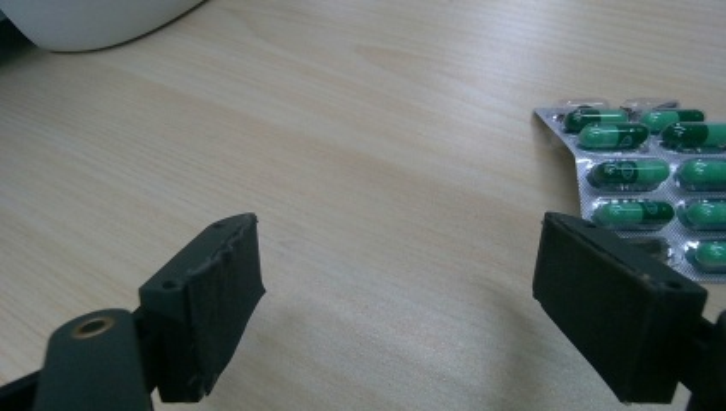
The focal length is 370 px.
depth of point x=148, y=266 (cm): 12.7
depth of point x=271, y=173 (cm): 14.8
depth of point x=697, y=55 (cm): 18.2
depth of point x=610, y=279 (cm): 6.8
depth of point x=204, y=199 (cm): 14.2
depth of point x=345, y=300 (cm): 11.9
